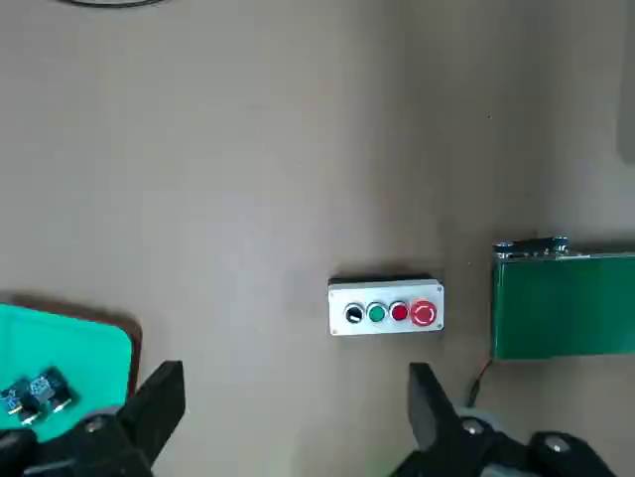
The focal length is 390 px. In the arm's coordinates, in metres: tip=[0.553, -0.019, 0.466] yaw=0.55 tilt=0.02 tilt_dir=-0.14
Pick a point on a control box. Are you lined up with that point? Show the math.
Control box: at (384, 307)
Going straight down, the gripper lands at: (315, 235)
Error right in the picture ≈ 0.101 m
Error up in the picture ≈ -0.099 m
Picture right, in the arm's axes = (cos(yaw), sin(yaw)) = (cos(0.55), sin(0.55)) = (0.853, 0.523)
Picture up, in the arm's axes = (-sin(yaw), cos(yaw)) = (-0.523, 0.853)
Move = error right × picture right + error up × picture up = 0.101 × (0.853, 0.523) + (-0.099) × (-0.523, 0.853) = (0.138, -0.032) m
Target = tip + move = (0.553, -0.019) + (0.138, -0.032) = (0.691, -0.051) m
Distance to move = √(0.138² + (-0.032)²) = 0.142 m
Lined up (within 0.02 m)? 0.142 ≥ 0.02, so no
